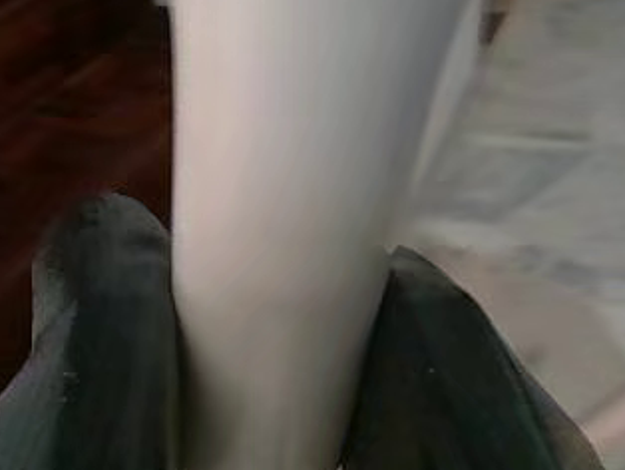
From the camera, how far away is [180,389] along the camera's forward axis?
8.0cm

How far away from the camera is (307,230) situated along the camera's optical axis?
0.218ft

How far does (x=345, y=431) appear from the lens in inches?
3.43

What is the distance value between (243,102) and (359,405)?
37 millimetres

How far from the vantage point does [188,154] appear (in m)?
0.067

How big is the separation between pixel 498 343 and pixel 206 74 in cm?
3.6

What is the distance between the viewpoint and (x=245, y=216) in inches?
2.58

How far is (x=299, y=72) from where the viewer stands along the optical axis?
0.059 meters

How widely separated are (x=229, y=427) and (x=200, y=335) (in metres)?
0.012

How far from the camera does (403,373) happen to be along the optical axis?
0.238 ft

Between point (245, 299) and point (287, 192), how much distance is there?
12 millimetres

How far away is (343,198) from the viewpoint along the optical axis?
65mm

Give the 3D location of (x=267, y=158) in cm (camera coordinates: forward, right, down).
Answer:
(6.3, -0.4, -0.6)

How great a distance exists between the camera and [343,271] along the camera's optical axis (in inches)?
2.79

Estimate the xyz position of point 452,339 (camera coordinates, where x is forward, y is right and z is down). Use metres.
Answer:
(0.072, 0.012, 0.009)

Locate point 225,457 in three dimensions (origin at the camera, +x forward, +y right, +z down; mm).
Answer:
(84, -9, 23)
